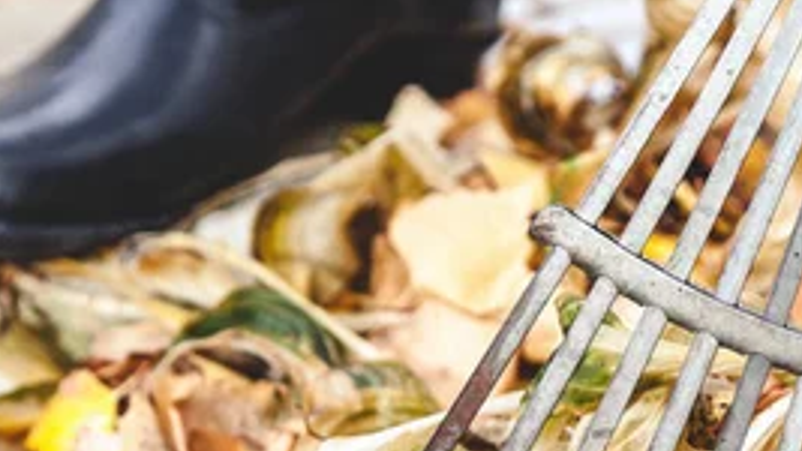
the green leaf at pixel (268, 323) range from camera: 102 cm
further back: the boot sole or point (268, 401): The boot sole
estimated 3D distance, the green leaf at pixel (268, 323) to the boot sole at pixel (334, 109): 24 cm
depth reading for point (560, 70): 113 cm
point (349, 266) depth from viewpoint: 107 cm
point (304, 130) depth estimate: 122 cm
